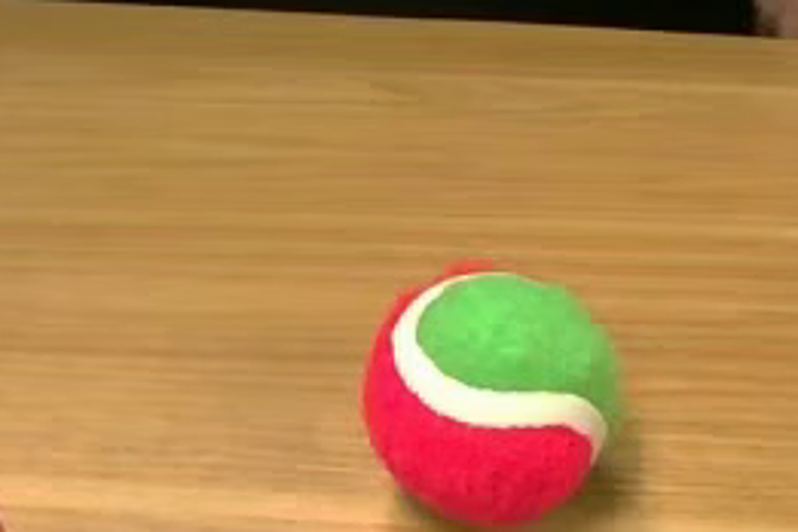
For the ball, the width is 63 mm.
